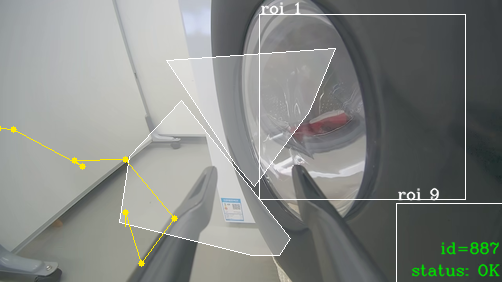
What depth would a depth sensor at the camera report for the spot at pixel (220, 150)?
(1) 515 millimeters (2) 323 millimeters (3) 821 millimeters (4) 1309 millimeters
(1) 515 millimeters
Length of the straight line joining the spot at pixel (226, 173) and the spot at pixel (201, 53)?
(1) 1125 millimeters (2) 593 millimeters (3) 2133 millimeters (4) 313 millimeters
(4) 313 millimeters
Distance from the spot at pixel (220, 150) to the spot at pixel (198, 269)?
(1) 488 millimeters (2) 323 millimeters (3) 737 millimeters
(2) 323 millimeters
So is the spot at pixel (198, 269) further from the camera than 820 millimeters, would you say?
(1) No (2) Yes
(1) No
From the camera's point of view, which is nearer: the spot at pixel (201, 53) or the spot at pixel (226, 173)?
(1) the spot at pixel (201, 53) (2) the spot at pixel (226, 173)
(1) the spot at pixel (201, 53)
